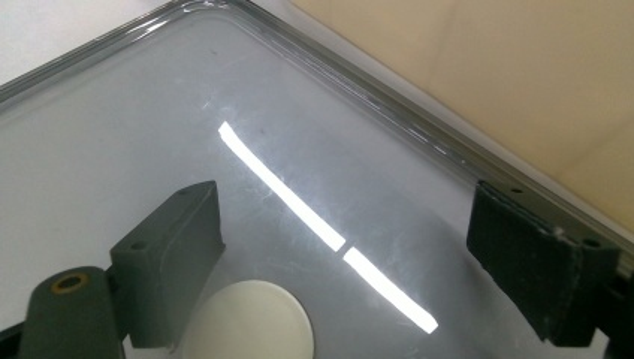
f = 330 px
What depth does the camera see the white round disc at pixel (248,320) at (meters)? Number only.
0.092

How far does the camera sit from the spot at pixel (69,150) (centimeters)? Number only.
12.6

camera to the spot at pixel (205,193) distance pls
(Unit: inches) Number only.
3.2

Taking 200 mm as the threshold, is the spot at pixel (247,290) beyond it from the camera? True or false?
False

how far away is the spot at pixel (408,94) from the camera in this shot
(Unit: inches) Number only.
5.4

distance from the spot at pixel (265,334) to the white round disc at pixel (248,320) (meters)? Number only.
0.006

